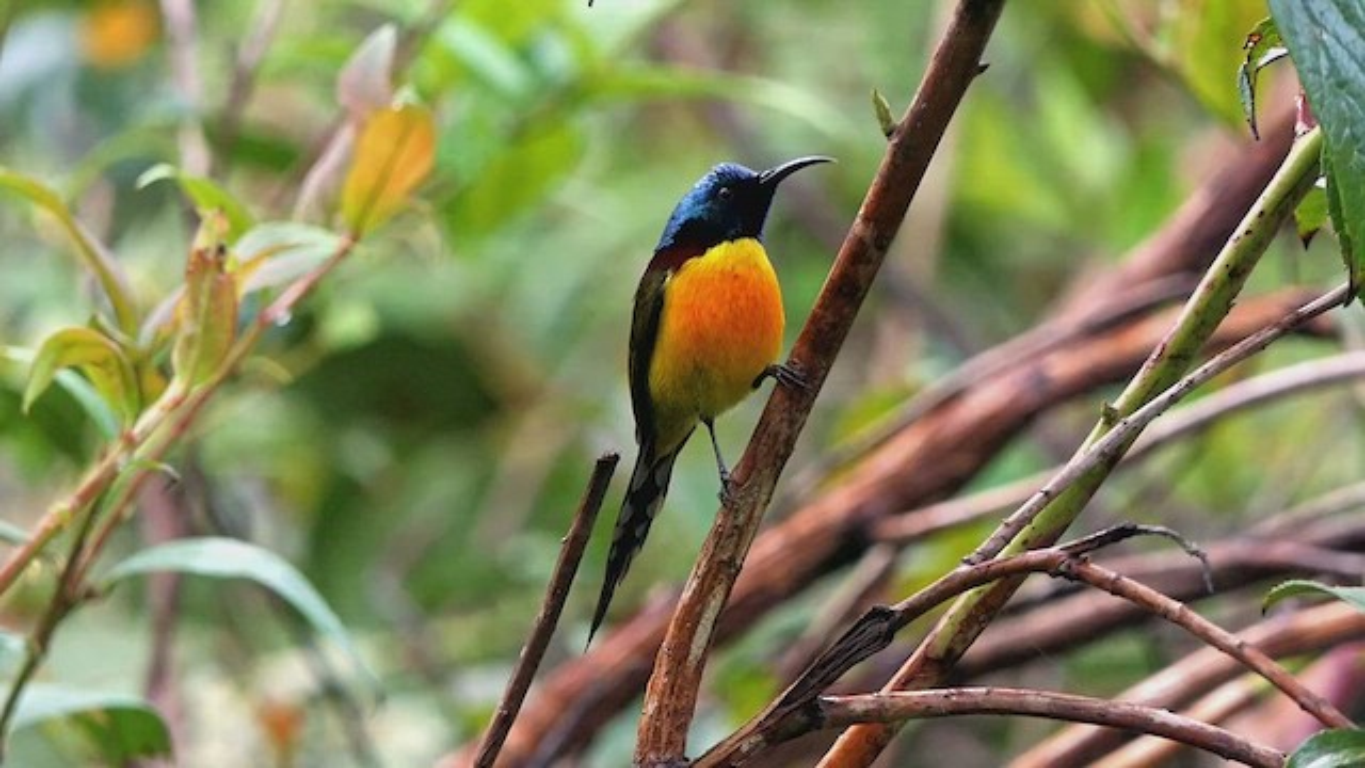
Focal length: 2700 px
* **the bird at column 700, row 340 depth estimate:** 23.0 in
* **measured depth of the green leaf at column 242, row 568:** 19.5 in
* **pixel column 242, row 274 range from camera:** 19.3 in
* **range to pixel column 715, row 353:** 22.9 in
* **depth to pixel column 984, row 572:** 15.6 in
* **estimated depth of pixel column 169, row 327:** 19.0 in
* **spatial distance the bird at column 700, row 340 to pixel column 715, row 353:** 0.2 in
